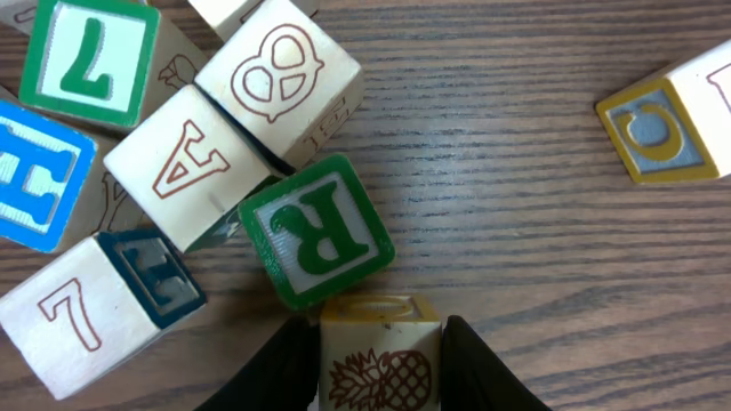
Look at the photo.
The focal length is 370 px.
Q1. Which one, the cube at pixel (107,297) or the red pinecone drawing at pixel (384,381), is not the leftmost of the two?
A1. the red pinecone drawing

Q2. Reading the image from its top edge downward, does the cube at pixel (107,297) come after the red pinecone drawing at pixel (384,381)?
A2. no

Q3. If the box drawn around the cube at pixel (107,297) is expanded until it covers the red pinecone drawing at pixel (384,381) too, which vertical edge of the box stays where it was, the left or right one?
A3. left

